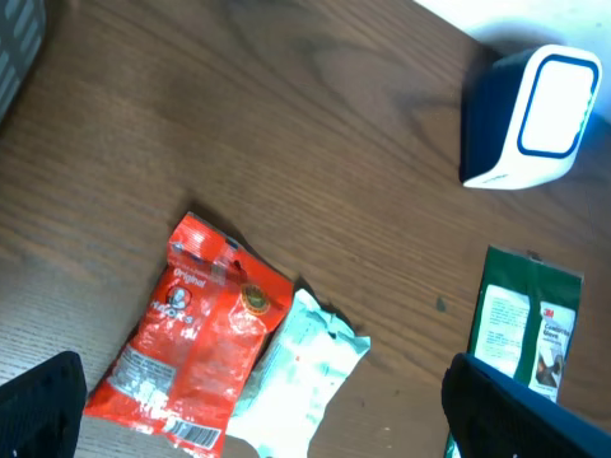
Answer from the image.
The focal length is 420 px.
What's the left-right separation from the fingertips to the packet at 169,392?
left: 2.6 in

How far to go forward till I'm level with the packet at 169,392?
roughly 5.7 in

In this wrist-cam shot, should you move up or down to point straight at the packet at 169,392?
down

